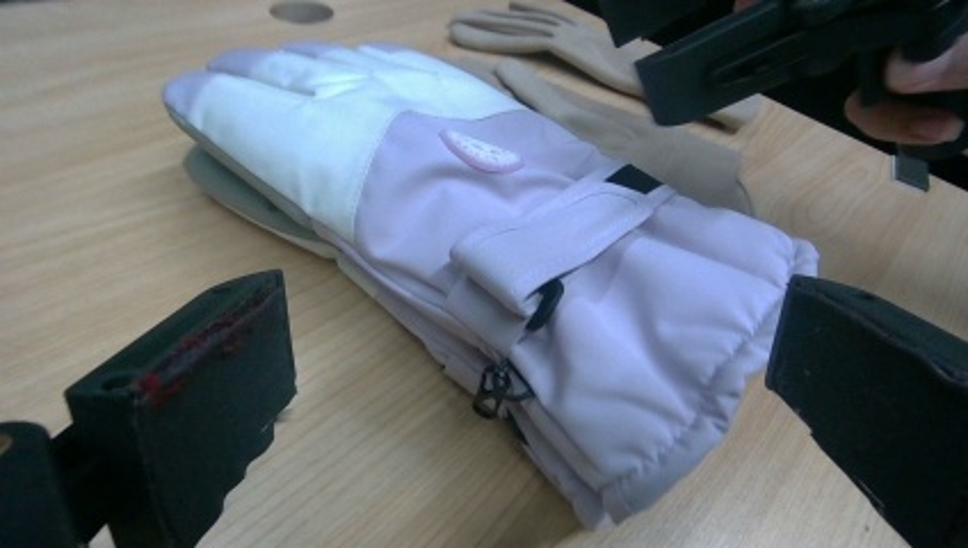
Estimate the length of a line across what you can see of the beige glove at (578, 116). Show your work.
Real size ≈ 21.2 cm
Edges: (460, 66), (744, 188)
Size in pixels = √((744 − 460)² + (188 − 66)²) = 309 px
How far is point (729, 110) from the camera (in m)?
0.345
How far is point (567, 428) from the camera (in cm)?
12.7
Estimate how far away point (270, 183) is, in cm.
17.6
